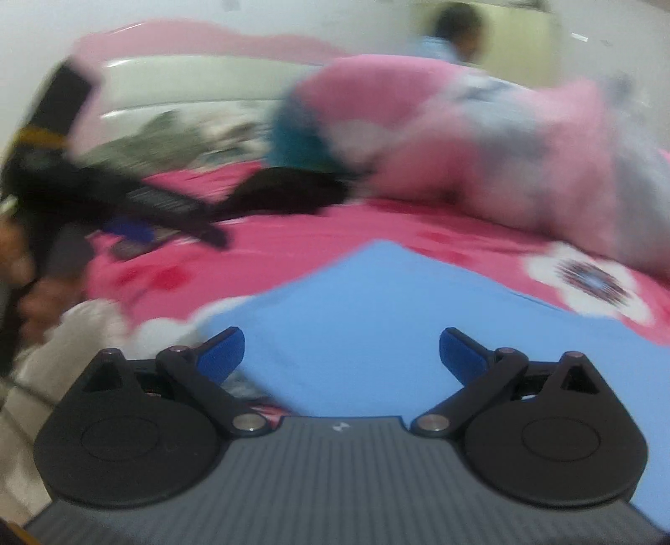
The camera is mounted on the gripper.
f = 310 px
Query: Camera-to-light blue garment at pixel [377, 318] range, in centimetres? Round it. Tell me briefly.
Result: 29 centimetres or so.
Query: Please determine how far apart the light blue garment at pixel [377, 318] and point [412, 123] are. In centimetres, please. Round it. Tell me briefly.
Result: Estimated: 38 centimetres.
Query: point [145, 323] vs point [483, 269], which is further away
Tell me briefly.
Result: Point [483, 269] is deeper.
Query: Calculate the distance from point [375, 35] to point [145, 323]. In centimetres, please. Round it. Tell me briefly.
Result: About 207 centimetres.
